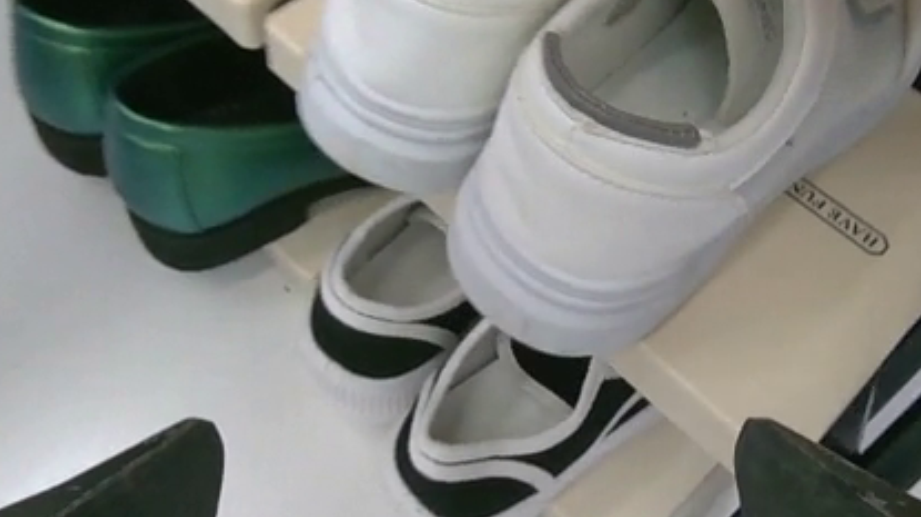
**Which side of the green shoe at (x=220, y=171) is its near side to the gripper, right or left, as the camera sees it?**
right

**If you tore the picture into two strips with a vertical tear separating the green shoe from the black-and-white sneaker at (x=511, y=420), which strip would the green shoe be on, the left or right strip?**
left

